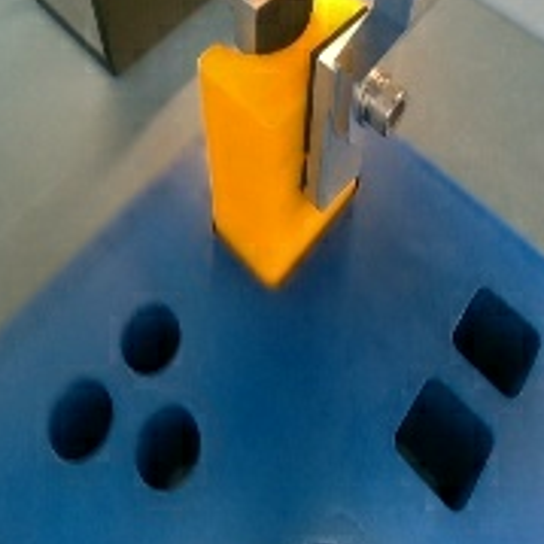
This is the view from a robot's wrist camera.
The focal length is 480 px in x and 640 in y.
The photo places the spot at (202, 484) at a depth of 13.4cm.
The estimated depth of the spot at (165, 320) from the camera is 16.0cm.
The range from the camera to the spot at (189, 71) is 26.8cm.
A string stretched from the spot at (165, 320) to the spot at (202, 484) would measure 4.5cm.
